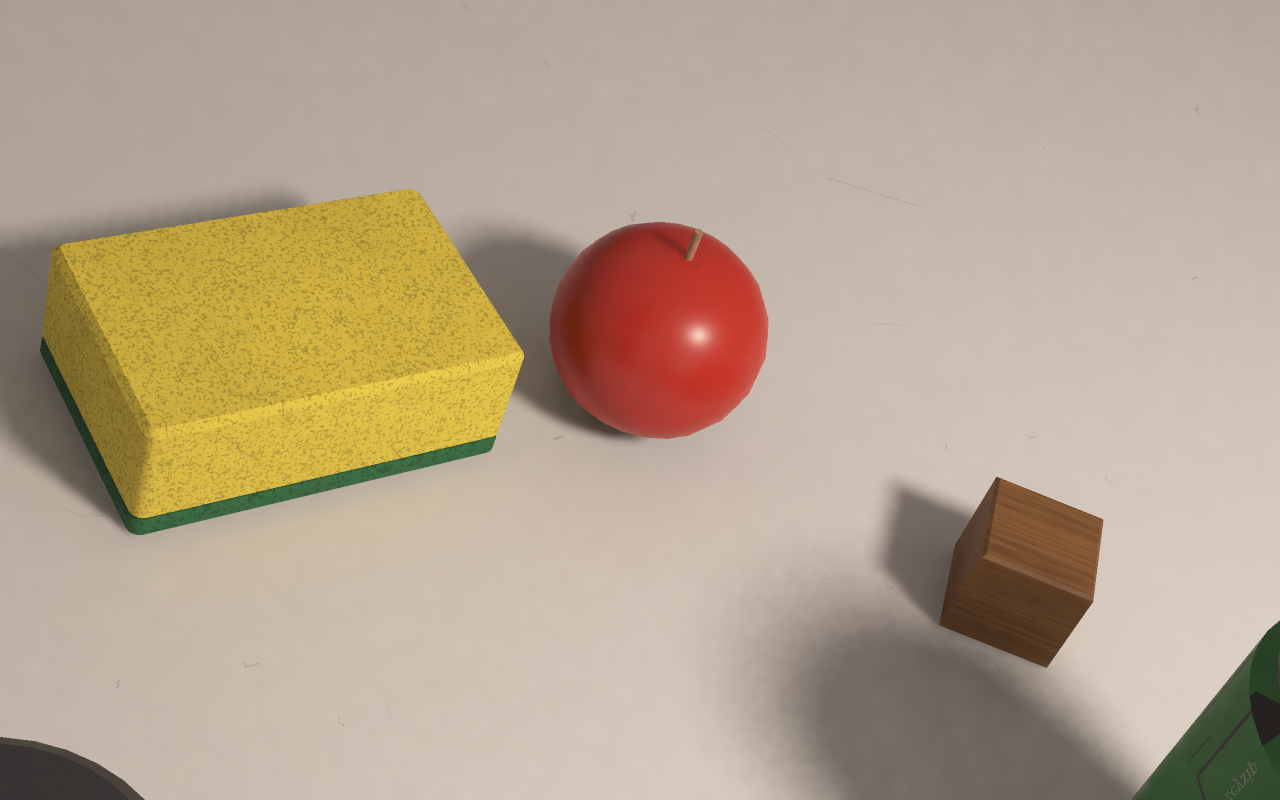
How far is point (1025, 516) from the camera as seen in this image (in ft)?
1.980

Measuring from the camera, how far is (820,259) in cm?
71.2

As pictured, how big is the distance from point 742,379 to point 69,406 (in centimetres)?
18.7

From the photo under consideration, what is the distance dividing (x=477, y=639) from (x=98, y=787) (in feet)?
0.677

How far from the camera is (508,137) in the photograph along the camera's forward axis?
0.709 meters

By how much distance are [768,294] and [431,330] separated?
153 mm

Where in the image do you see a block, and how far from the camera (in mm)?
(1022, 572), 589 mm

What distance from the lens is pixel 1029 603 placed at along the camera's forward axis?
1.954 ft

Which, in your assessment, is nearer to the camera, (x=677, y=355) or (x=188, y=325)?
(x=188, y=325)

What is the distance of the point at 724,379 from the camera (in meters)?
0.598

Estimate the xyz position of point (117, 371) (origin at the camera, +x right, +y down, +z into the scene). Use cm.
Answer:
(-13.3, -0.7, 53.6)

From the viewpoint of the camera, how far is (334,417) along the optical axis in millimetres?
556

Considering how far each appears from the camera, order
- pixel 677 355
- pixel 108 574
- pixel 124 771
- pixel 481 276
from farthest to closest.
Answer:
pixel 481 276, pixel 677 355, pixel 108 574, pixel 124 771

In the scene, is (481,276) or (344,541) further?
(481,276)

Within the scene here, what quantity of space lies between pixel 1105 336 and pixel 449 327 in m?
0.259

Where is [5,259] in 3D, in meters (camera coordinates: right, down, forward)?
(-0.183, -0.040, 0.606)

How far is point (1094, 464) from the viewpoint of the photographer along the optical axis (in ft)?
2.229

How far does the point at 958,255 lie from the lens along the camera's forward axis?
28.93 inches
